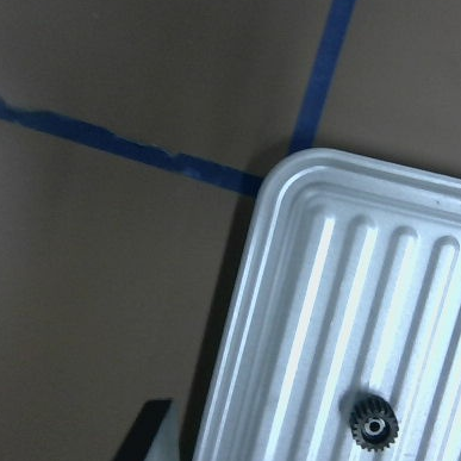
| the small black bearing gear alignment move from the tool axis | Right: 19 mm; down: 38 mm. |
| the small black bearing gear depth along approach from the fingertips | 73 mm. |
